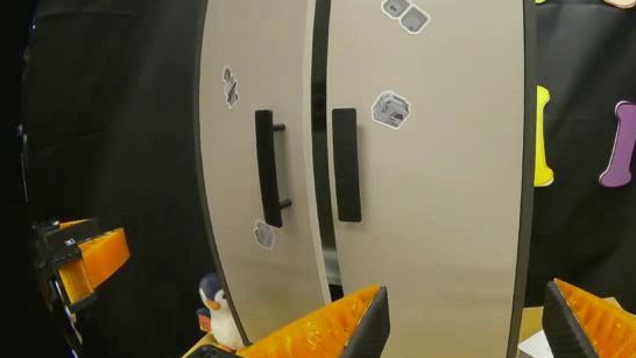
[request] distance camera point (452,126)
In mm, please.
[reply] 380
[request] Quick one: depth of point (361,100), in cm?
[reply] 40.4
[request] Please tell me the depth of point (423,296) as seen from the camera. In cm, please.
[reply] 43.7
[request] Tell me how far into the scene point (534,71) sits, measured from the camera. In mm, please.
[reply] 341
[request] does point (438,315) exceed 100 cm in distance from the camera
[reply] No
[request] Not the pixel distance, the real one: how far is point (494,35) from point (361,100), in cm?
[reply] 18.1
